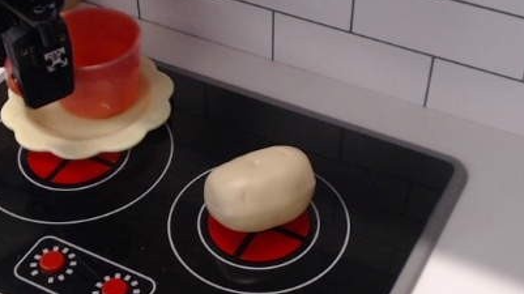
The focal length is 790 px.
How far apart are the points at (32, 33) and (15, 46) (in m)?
0.010
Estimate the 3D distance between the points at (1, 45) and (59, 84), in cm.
5.3
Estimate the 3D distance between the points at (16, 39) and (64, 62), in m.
0.025
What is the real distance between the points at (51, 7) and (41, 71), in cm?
4.5
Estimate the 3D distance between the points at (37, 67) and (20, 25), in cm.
2.2
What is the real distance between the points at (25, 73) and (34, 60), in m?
0.008
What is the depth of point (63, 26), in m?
0.387
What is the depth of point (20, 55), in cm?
38.4
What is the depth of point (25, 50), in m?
0.383
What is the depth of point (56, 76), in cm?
41.5
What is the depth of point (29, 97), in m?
0.410
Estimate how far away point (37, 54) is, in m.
0.388
